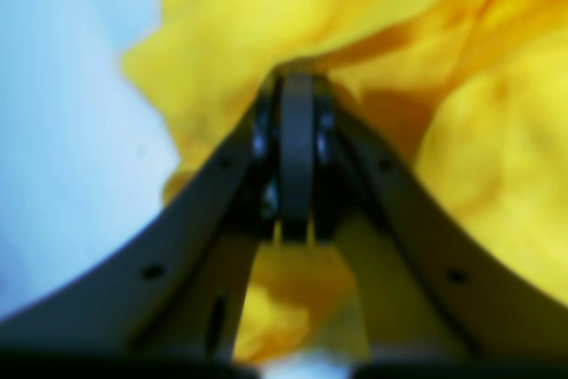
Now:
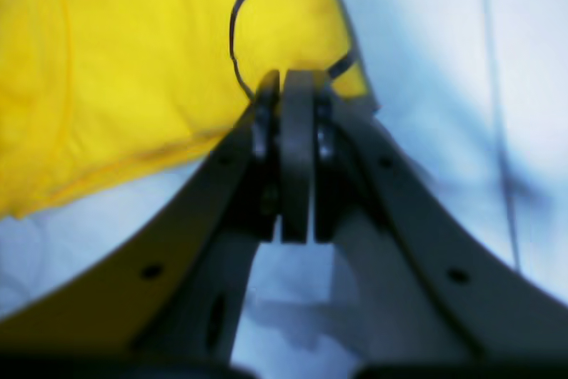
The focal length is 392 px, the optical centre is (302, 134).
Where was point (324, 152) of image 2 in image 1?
moved
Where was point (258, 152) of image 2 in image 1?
on the gripper
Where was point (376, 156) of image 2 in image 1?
on the gripper
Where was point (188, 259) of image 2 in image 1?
on the gripper
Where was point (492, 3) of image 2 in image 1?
out of view
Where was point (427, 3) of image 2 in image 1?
out of view
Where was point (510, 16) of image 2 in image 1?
out of view
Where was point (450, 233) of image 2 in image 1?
on the gripper
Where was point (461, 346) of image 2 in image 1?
on the gripper
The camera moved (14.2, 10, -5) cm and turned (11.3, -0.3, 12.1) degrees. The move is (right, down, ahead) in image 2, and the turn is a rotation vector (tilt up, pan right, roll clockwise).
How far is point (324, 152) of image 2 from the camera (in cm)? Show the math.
Same point in image 1: it moved, so can't triangulate
Depth by eye ≈ 9.2 cm
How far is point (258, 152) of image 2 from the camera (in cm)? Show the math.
Same point in image 1: it moves with the camera, so can't triangulate
Depth by eye ≈ 9.1 cm
